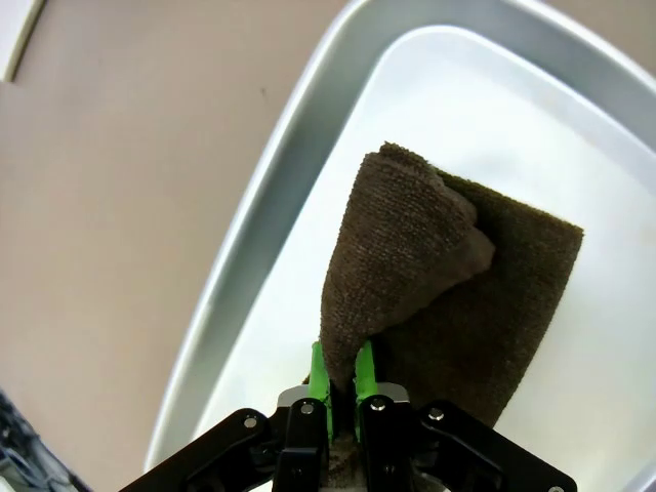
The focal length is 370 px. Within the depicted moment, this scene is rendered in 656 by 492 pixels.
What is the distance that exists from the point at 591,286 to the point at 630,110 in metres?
0.080

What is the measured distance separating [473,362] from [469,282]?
0.115 ft

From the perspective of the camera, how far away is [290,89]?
0.158m

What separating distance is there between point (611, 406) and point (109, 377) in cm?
30.4

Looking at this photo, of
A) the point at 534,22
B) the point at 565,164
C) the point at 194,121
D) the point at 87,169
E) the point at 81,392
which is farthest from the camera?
the point at 81,392

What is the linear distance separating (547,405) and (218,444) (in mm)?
148

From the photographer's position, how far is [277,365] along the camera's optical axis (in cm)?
17.6

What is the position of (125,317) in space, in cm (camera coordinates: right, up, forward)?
(-12.4, -3.9, 20.3)

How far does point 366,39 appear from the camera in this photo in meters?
0.133

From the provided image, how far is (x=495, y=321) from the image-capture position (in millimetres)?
136

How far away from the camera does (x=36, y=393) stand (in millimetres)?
257

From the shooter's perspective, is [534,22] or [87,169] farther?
[87,169]

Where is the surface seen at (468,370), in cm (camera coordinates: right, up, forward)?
(5.8, -4.8, 14.2)

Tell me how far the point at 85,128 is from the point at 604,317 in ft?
1.001

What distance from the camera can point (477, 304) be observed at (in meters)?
0.135

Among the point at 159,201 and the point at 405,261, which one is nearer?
the point at 405,261

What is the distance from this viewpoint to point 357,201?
0.400ft

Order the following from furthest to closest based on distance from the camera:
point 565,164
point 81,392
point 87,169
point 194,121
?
point 81,392, point 87,169, point 194,121, point 565,164

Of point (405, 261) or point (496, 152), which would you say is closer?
point (405, 261)

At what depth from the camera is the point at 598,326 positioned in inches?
5.35

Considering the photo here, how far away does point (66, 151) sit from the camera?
0.201 metres

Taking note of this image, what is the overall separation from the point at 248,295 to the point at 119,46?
6.83 inches

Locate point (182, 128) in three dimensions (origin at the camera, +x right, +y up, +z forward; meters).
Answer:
(-0.075, 0.064, 0.175)
